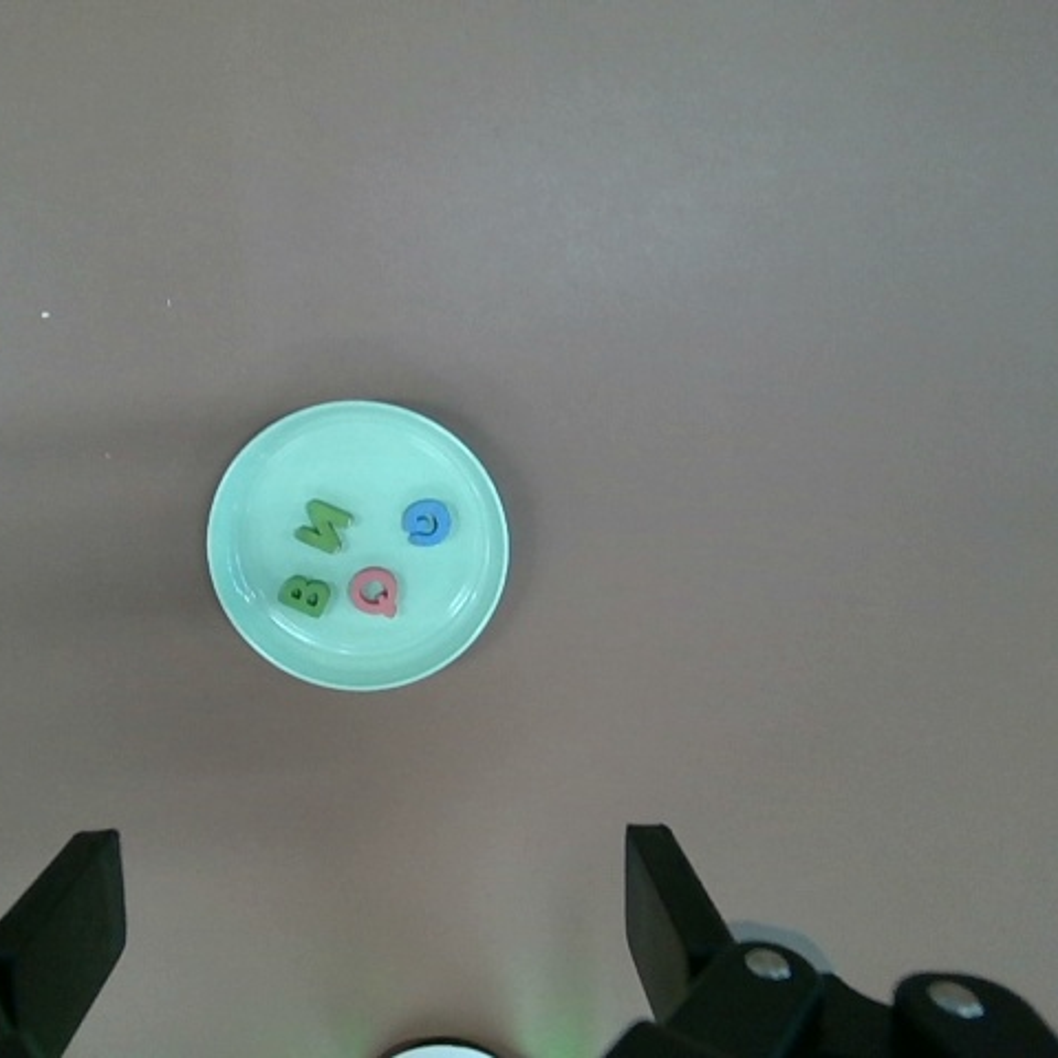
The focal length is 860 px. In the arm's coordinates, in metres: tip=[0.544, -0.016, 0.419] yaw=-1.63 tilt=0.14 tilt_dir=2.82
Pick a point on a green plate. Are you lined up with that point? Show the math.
Green plate: at (360, 530)
Where the gripper would land: (429, 469)
Error right in the image ≈ -0.047 m
Error up in the image ≈ -0.042 m
Image right, in the arm's axes = (cos(yaw), sin(yaw)) = (cos(-1.63), sin(-1.63)) = (-0.059, -0.998)
Image up, in the arm's axes = (-sin(yaw), cos(yaw)) = (0.998, -0.059)
Move = error right × image right + error up × image up = -0.047 × (-0.059, -0.998) + (-0.042) × (0.998, -0.059) = (-0.039, 0.049) m
New position = tip + move = (0.544, -0.016) + (-0.039, 0.049) = (0.505, 0.033) m
Distance to move = √((-0.039)² + 0.049²) = 0.063 m
Lined up (within 0.02 m)? 0.063 ≥ 0.02, so no
